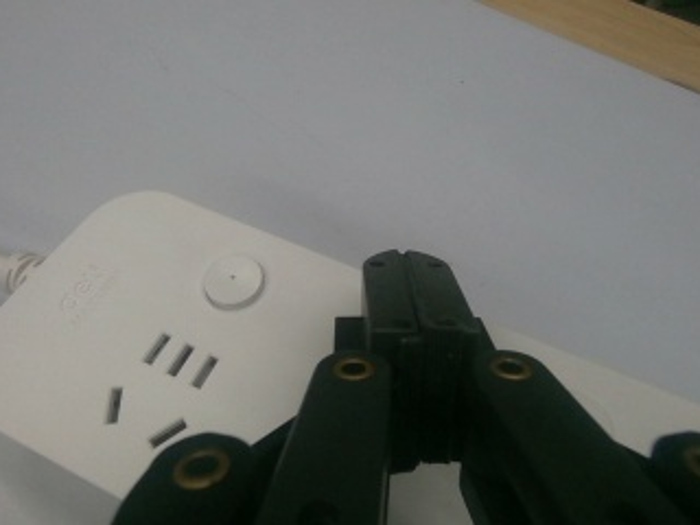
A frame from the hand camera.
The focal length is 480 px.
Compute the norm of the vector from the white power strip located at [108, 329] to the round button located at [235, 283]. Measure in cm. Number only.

3.0

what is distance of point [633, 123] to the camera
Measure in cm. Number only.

19.8

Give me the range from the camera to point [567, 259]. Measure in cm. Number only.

16.1

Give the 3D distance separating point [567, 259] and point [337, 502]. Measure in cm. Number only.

13.9

